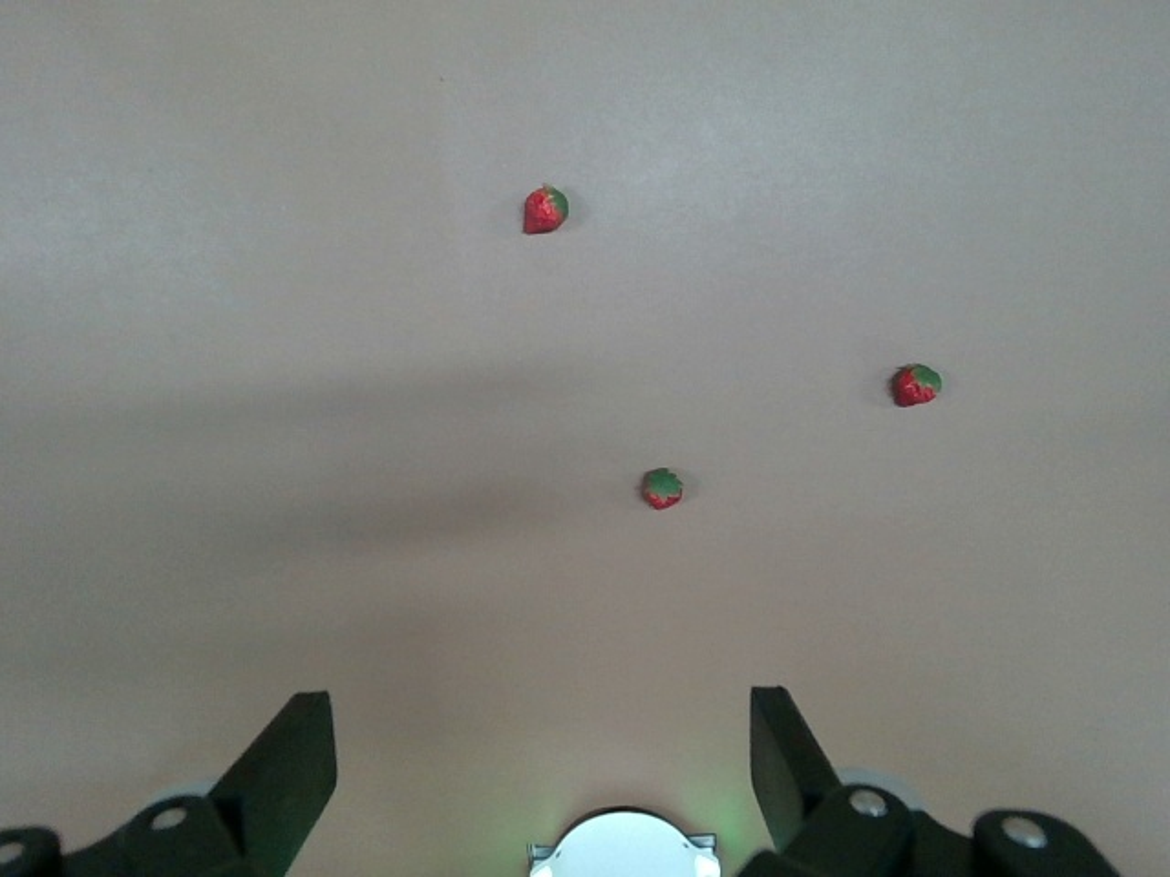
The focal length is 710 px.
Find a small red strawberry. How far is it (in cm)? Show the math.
Position in the image: (545, 209)
Opposite edges: (545, 185), (545, 232)
Size in the image = 232 - 185 = 47 px
Physical size ≈ 3.5 cm
Distance from the camera = focal length × physical size / size in the image = 710 × 3.5 / 47 = 52.9 cm
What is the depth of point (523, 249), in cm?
55.9
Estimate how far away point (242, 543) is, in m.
0.630
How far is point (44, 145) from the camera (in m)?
0.540
